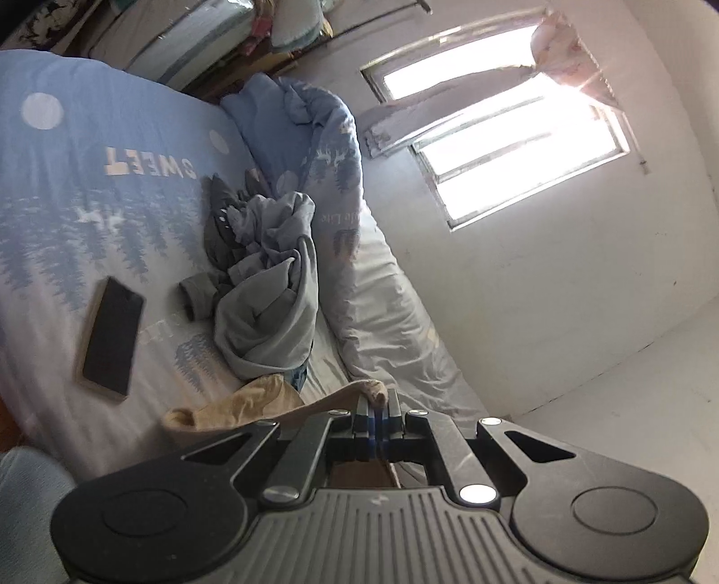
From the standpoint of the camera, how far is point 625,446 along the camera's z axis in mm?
1165

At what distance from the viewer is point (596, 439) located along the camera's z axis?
1.325m

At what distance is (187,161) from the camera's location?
636 millimetres

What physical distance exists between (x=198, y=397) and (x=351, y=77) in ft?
5.122

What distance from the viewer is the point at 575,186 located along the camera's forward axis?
1.399 m

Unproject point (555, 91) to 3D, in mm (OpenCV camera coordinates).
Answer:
(905, -1138, 1248)

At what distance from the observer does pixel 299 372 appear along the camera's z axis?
0.719 metres

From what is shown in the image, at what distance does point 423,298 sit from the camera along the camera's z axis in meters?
1.648

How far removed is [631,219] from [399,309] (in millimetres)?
1411

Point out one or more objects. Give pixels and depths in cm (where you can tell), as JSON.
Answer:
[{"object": "bright window", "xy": [503, 126]}, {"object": "black phone", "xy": [112, 336], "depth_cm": 33.2}]

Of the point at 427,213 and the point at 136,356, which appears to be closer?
the point at 136,356

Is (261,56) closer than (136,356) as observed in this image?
No

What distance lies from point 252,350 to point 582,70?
1.916m

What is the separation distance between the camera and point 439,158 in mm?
1514

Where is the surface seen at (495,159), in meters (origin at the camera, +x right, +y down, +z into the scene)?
(0.586, -0.773, 1.474)

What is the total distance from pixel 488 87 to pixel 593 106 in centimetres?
68.9

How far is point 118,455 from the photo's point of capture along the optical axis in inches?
11.15

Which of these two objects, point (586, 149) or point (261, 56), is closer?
point (261, 56)
